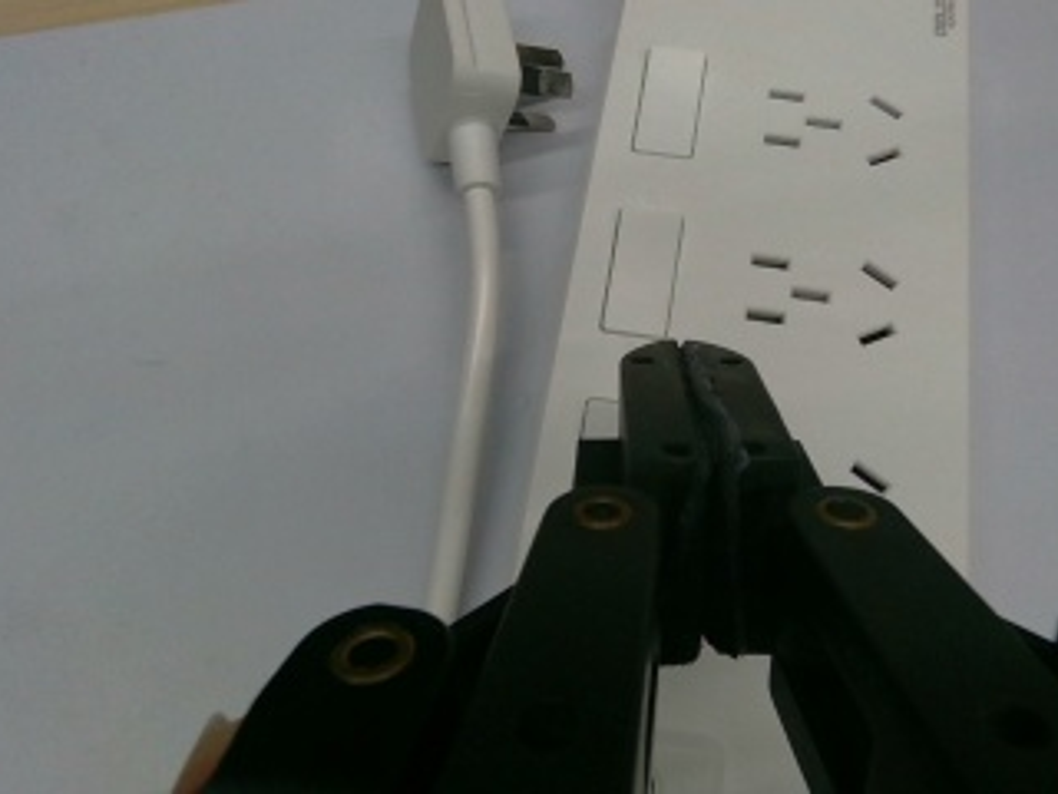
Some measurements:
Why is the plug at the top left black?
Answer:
It isn't black; it's white.
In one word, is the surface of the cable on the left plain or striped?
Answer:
Plain
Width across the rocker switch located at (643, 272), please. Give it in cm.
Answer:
1.4 cm
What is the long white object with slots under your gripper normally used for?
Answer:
Powering several electrical devices
